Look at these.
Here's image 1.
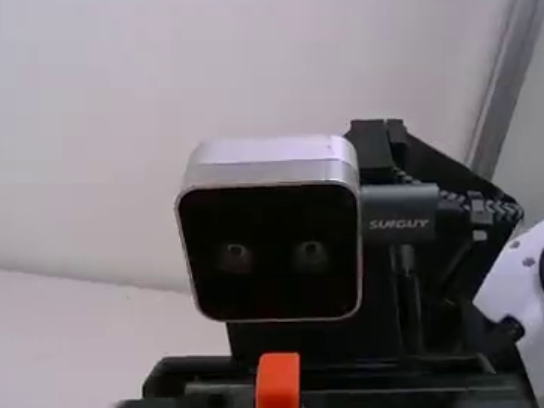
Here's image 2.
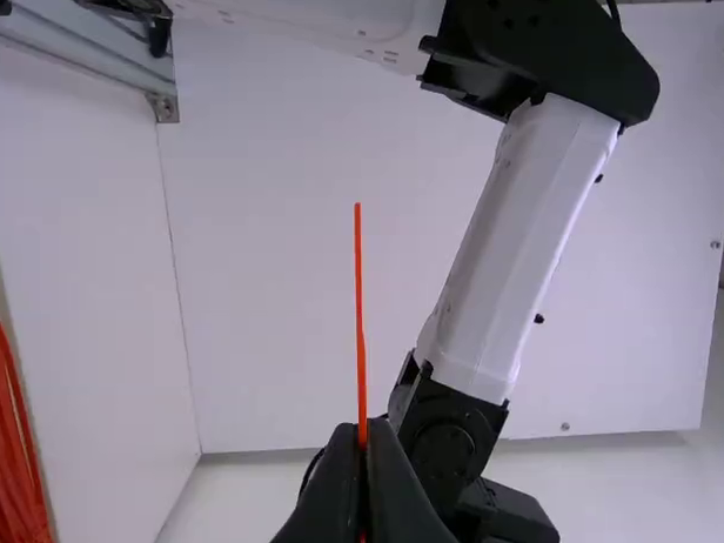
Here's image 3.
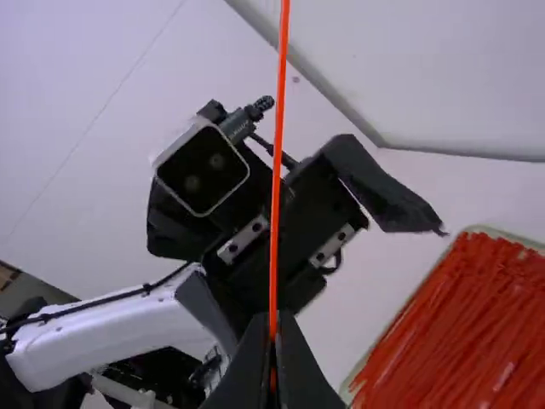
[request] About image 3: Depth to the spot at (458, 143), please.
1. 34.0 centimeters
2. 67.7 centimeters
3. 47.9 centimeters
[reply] 2.
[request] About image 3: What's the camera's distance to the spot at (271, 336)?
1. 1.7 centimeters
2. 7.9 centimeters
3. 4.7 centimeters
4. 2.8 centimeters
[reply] 2.
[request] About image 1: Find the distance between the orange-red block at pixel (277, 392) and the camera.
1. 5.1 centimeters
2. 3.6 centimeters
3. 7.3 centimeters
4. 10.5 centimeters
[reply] 3.
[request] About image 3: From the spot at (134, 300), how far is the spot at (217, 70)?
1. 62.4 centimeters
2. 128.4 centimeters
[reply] 1.
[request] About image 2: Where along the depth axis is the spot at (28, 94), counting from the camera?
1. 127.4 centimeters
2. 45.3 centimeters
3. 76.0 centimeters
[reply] 2.
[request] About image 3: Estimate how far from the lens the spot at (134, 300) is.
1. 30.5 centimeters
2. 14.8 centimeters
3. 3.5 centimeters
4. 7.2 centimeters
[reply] 1.
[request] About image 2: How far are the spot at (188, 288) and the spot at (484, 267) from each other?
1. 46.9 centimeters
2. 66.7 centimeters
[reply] 2.
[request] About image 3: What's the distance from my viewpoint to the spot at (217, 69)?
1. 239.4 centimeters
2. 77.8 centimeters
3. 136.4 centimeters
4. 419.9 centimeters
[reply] 2.
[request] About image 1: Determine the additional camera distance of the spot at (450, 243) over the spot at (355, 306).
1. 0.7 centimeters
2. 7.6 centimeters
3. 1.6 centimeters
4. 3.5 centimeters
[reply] 2.
